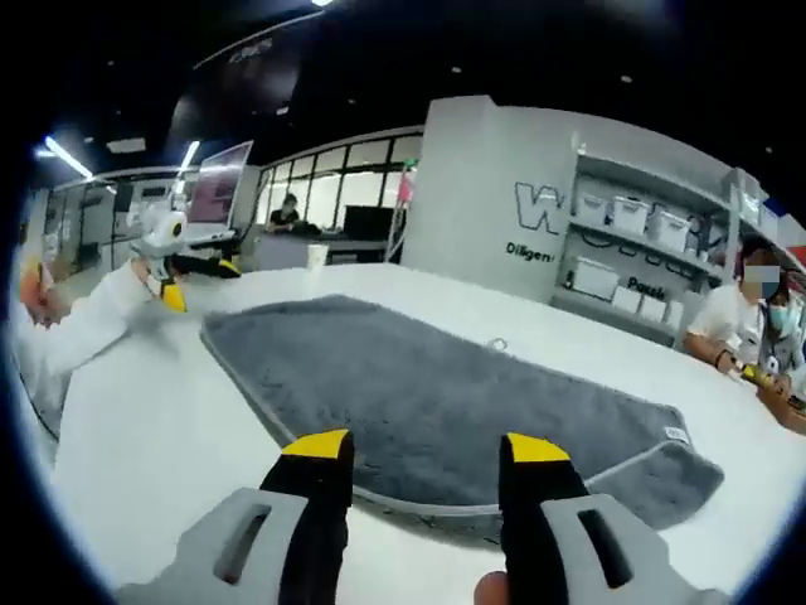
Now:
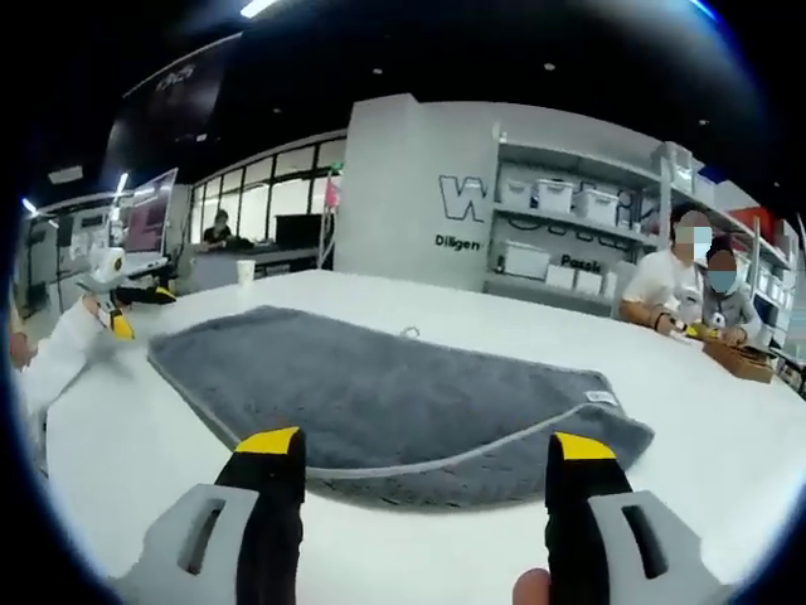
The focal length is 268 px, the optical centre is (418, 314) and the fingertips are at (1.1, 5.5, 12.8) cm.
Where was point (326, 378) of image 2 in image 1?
[411, 384]
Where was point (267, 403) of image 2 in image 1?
[341, 406]
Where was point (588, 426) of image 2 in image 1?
[669, 464]
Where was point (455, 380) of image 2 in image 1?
[546, 400]
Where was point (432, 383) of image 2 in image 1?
[524, 403]
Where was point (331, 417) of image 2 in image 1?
[422, 434]
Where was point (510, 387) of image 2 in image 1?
[599, 416]
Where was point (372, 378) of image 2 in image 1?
[461, 390]
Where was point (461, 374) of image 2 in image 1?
[551, 395]
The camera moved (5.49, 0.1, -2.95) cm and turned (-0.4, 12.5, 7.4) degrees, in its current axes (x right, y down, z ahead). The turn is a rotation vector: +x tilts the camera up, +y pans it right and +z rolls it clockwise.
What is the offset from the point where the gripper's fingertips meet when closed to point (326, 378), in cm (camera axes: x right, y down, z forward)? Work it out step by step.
In image 1: (411, 384)
Lens distortion: too large to triangulate
Depth ≈ 31.3 cm
Right of the camera ≈ -11.4 cm
Down from the camera ≈ 8.0 cm
Offset = (right, down, depth) - fingertips = (-11.4, 8.0, 31.3) - (1.1, 5.5, 12.8) = (-12.5, 2.5, 18.5) cm
Would the fingertips close on that exact spot? no
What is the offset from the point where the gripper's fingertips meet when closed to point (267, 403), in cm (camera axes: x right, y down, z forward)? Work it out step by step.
In image 1: (341, 406)
Lens distortion: too large to triangulate
Depth ≈ 24.7 cm
Right of the camera ≈ -16.5 cm
Down from the camera ≈ 9.8 cm
Offset = (right, down, depth) - fingertips = (-16.5, 9.8, 24.7) - (1.1, 5.5, 12.8) = (-17.6, 4.3, 11.9) cm
Would the fingertips close on that exact spot? no
